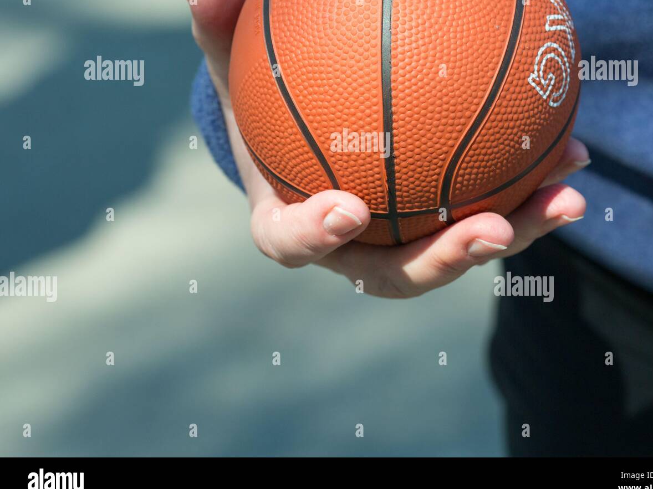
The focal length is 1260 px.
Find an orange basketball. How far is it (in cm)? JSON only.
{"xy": [406, 67], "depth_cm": 45.2}
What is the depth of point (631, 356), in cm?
58.6
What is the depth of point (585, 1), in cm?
54.1
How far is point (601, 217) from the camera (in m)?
0.558
